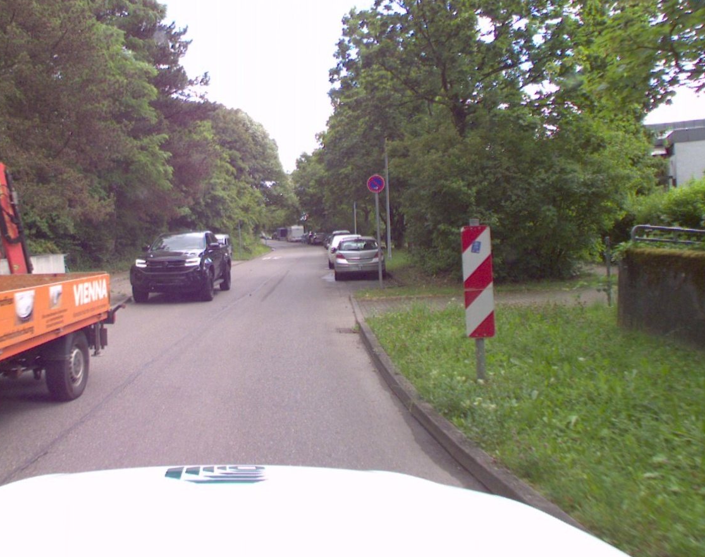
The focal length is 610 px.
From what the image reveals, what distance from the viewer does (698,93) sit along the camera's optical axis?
6860 mm

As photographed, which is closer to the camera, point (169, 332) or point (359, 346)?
point (359, 346)

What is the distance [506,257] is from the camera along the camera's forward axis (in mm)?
16233

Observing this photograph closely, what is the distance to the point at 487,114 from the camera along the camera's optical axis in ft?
53.5

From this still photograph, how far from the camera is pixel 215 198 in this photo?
43.1m

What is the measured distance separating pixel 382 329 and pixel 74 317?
4638mm

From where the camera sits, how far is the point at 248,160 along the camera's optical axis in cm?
7432

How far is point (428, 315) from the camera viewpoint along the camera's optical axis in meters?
10.1

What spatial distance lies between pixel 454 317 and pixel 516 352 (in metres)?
2.95

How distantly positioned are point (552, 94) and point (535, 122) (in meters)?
4.07

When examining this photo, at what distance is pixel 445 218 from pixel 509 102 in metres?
3.65

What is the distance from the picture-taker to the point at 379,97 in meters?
18.8

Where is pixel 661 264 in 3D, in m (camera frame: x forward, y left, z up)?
(7.67, -3.22, 0.19)

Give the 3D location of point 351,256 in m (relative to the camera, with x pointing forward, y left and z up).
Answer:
(20.97, 0.17, 0.76)

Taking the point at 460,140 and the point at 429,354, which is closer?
the point at 429,354

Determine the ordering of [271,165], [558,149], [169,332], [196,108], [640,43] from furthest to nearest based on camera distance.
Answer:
1. [271,165]
2. [196,108]
3. [558,149]
4. [169,332]
5. [640,43]

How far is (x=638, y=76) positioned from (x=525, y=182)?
917 centimetres

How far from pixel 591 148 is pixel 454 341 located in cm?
969

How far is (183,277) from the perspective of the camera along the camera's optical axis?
14.7 meters

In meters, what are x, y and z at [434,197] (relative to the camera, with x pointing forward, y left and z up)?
(15.91, -1.87, 2.00)

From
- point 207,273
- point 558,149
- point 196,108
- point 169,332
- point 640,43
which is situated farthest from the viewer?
point 196,108

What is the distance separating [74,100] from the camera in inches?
585
